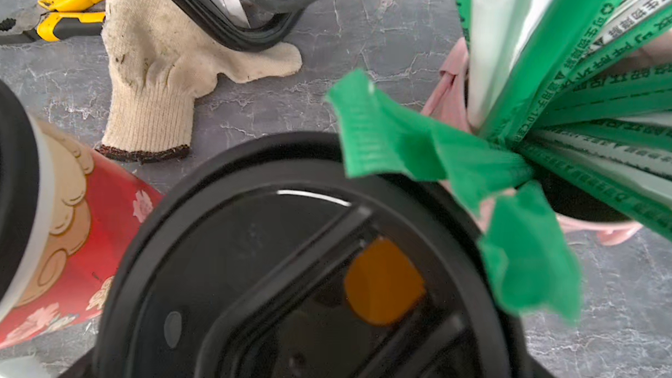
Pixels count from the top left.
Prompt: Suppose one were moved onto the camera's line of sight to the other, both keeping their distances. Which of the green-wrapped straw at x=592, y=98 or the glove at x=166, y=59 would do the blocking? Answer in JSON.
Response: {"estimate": "the green-wrapped straw"}

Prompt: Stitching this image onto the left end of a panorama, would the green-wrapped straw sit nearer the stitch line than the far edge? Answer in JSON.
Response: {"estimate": "yes"}

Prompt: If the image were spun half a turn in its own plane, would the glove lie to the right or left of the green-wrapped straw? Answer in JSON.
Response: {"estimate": "right"}

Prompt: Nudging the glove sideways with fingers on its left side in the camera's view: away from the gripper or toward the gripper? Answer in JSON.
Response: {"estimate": "toward the gripper"}

